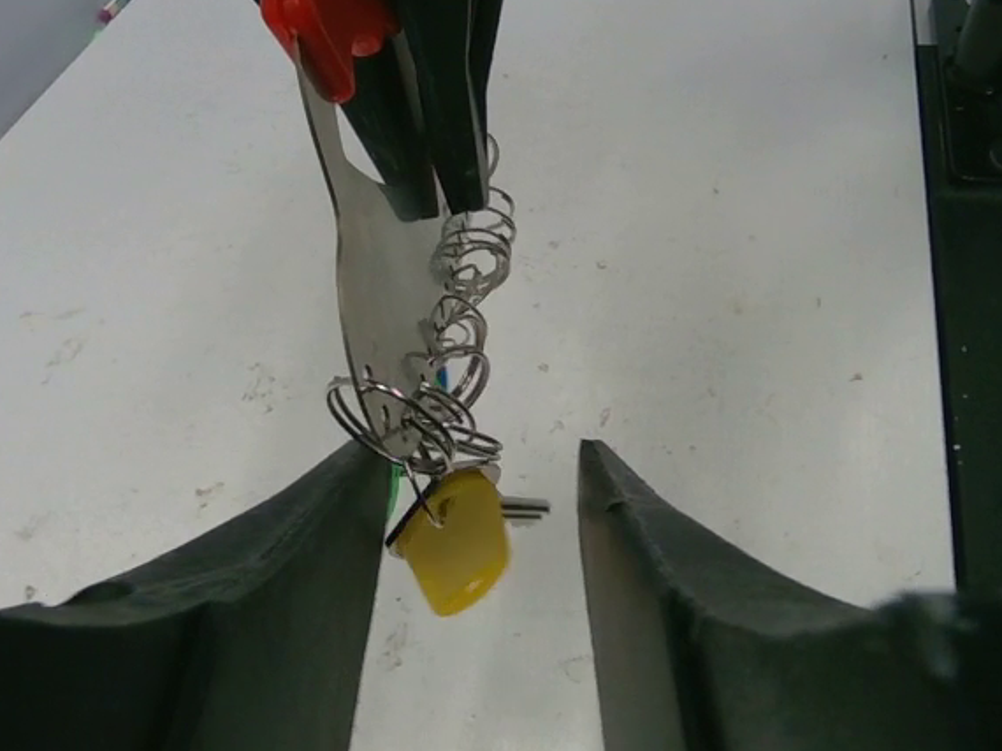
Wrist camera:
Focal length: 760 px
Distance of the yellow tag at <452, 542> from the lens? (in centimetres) 14.8 centimetres
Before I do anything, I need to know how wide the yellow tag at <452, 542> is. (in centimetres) 2.1 centimetres
